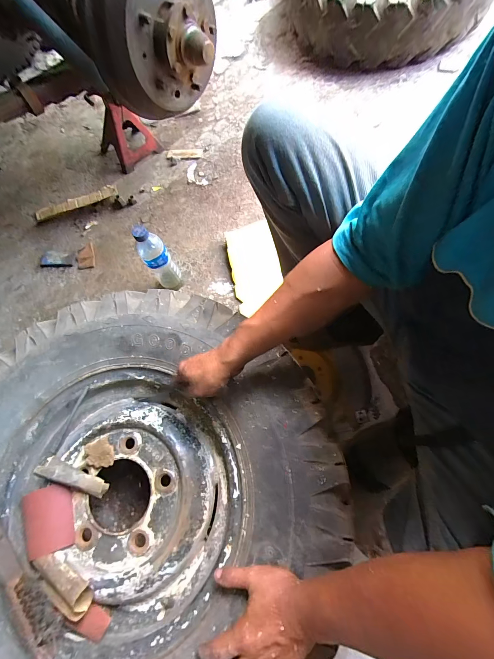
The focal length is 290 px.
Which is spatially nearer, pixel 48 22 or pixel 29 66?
pixel 48 22

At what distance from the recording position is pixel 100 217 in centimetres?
92.4

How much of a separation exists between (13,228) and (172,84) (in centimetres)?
74.5

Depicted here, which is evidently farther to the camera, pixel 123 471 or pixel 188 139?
pixel 188 139

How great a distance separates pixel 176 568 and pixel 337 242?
1.772 feet

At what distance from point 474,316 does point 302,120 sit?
287mm

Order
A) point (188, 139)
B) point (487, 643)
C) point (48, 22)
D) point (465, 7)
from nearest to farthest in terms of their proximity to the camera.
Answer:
1. point (487, 643)
2. point (48, 22)
3. point (465, 7)
4. point (188, 139)

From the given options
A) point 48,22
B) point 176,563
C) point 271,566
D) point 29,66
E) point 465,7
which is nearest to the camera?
point 271,566

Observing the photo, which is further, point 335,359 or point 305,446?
point 335,359

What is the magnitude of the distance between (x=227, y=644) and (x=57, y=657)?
10.38 inches

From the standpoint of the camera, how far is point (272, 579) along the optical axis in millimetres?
374

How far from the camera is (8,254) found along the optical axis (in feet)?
2.925

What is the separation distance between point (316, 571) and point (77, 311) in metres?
0.609

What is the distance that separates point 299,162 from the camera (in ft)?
1.175

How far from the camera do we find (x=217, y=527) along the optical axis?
486 millimetres

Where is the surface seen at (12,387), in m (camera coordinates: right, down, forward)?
(-0.438, 0.109, 0.535)

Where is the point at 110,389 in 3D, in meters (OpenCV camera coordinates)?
(-0.275, 0.121, 0.580)

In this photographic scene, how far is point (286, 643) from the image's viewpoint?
0.339 m

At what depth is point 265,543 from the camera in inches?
16.40

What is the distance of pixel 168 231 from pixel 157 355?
0.497 meters

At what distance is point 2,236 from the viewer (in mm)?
901

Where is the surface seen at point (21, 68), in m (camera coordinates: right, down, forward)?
(-0.945, -1.092, 1.202)

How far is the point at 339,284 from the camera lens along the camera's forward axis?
35.6 centimetres
